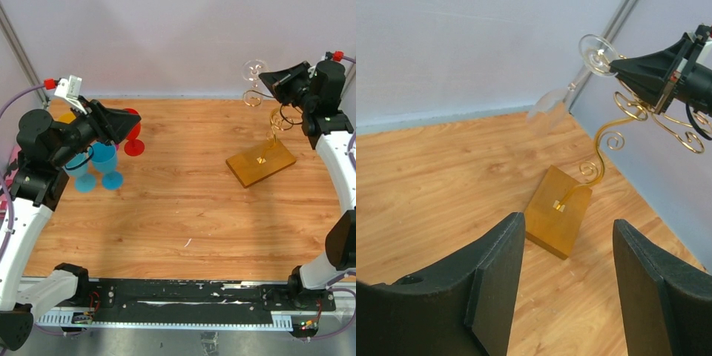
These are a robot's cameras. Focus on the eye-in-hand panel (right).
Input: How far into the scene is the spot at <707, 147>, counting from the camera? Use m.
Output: 0.774 m
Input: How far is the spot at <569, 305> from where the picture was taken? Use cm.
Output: 57.5 cm
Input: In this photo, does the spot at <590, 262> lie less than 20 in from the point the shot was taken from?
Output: no
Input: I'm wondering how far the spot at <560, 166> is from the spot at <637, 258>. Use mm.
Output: 725 mm
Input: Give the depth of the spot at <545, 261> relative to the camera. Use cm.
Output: 61.6 cm
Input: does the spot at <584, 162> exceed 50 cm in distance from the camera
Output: yes
